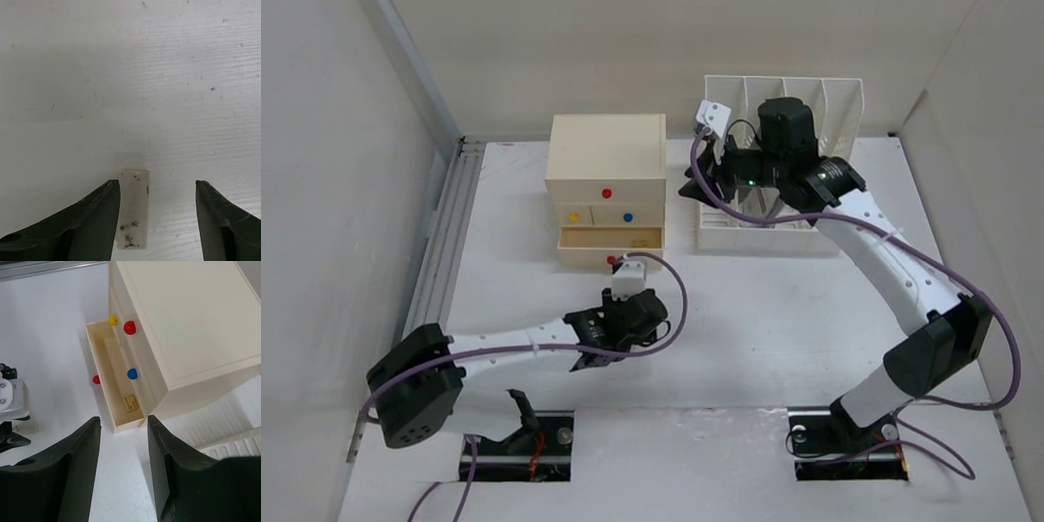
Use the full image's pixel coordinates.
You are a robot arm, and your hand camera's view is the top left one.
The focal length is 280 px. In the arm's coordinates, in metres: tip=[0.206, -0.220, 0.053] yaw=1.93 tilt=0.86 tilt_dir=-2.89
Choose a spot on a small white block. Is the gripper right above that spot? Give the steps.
Small white block: at (134, 208)
Spot straight below the gripper: (150, 177)
Gap right in the image ≈ -0.011 m
Gap up in the image ≈ -0.020 m
Image right, in the arm's axes = (cos(yaw), sin(yaw)) = (cos(1.93), sin(1.93)) = (-0.352, 0.936)
Image up, in the arm's axes = (-sin(yaw), cos(yaw)) = (-0.936, -0.352)
Move = gap right × image right + gap up × image up = -0.011 × (-0.352, 0.936) + (-0.020) × (-0.936, -0.352) = (0.023, -0.003) m
Target = tip + move = (0.206, -0.220) + (0.023, -0.003) = (0.229, -0.223) m
Length of the move = √(0.023² + (-0.003)²) = 0.023 m
Lined up (within 0.02 m)? 0.023 ≥ 0.02, so no
